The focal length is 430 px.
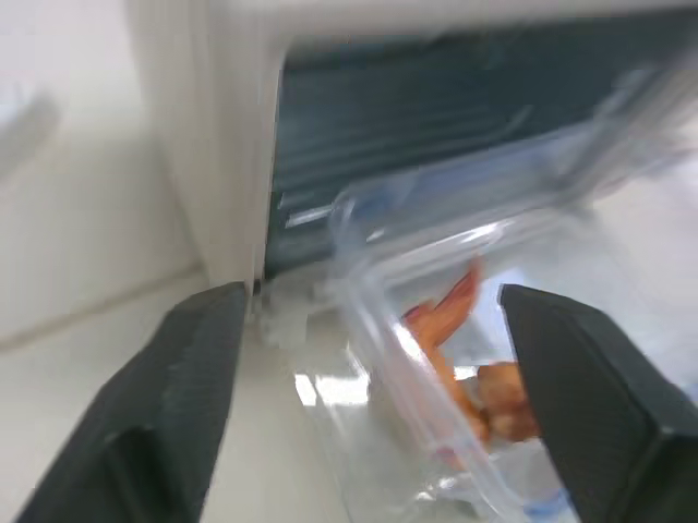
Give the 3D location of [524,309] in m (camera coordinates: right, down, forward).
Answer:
(0.038, 0.010, 0.093)

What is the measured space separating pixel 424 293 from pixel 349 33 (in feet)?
0.524

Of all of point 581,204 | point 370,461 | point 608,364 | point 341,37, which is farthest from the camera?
point 581,204

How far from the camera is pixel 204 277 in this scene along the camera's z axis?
253 millimetres

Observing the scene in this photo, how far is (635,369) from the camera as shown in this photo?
0.064 m

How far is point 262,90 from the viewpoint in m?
0.098

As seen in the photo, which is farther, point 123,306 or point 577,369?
point 123,306

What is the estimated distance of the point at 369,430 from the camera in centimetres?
21.9

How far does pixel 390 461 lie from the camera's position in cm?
21.3

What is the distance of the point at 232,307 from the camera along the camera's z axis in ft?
0.301

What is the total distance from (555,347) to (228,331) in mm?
64

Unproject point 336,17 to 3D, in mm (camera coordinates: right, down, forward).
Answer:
(-3, -52, 90)

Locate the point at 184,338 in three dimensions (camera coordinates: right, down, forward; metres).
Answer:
(-0.027, 0.012, 0.070)

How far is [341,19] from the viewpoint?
0.297ft

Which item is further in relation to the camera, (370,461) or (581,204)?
(581,204)

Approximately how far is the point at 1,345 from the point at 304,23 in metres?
0.235

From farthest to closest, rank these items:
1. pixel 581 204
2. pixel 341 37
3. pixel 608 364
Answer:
1. pixel 581 204
2. pixel 341 37
3. pixel 608 364

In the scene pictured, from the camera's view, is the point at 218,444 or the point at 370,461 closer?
the point at 218,444

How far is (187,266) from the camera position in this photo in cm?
25.6

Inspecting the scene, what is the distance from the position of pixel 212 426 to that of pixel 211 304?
0.022 m

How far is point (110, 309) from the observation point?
0.238 meters

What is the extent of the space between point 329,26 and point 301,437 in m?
0.186
